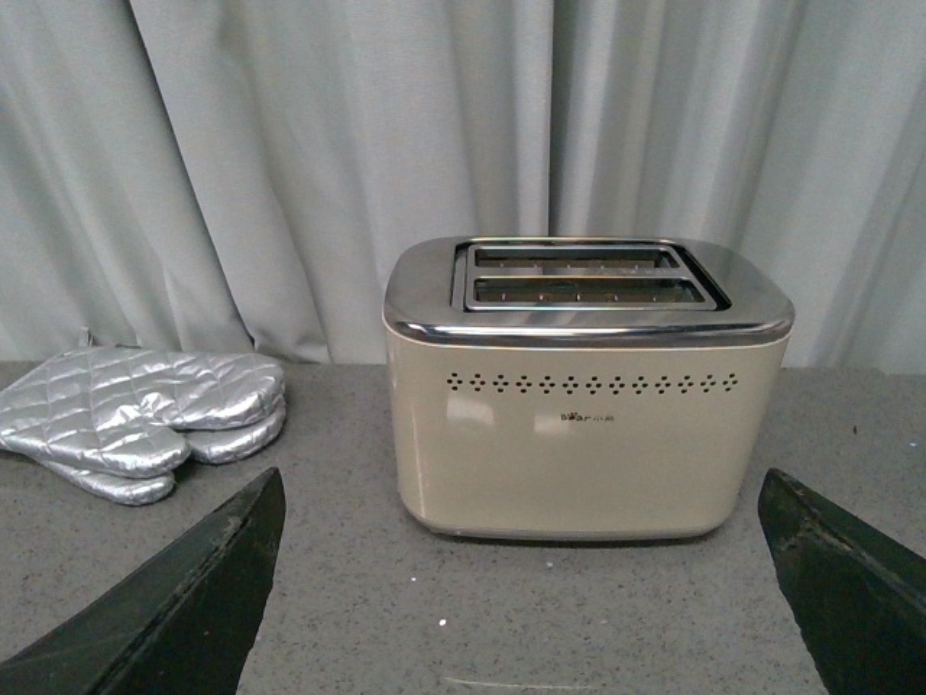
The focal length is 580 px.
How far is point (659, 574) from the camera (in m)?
0.392
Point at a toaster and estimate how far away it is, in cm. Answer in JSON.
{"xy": [586, 393], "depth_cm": 33.4}
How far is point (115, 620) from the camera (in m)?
0.064
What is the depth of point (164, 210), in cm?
52.0
